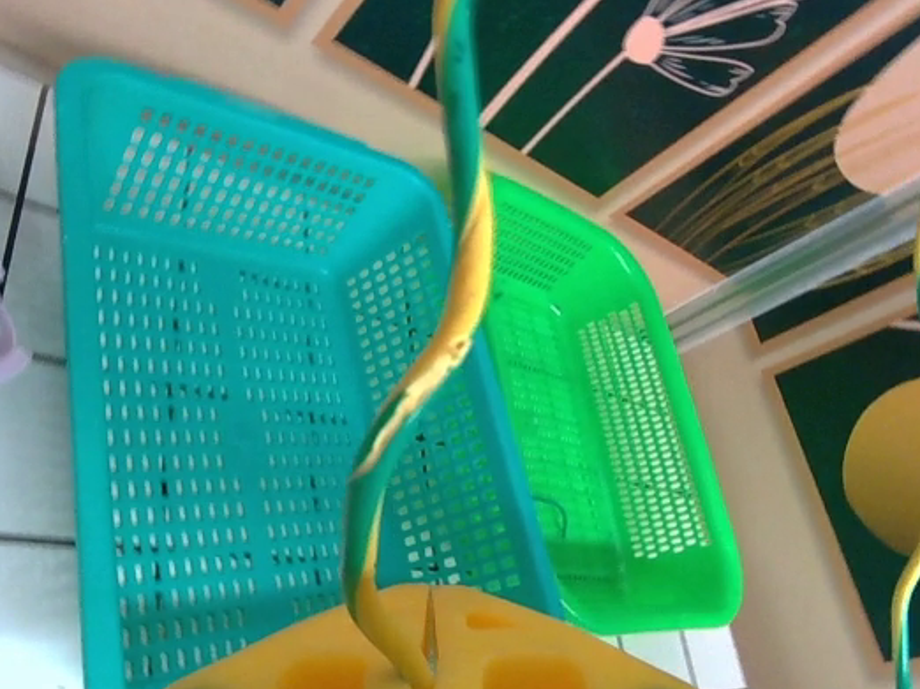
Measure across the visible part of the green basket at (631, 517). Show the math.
Real size ≈ 37.2 cm
Edges: (536, 194), (666, 628)
Size in pixels = √((666 − 536)² + (628 − 194)²) = 453 px
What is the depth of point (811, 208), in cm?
72.7
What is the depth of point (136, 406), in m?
0.401
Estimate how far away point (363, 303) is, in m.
0.528
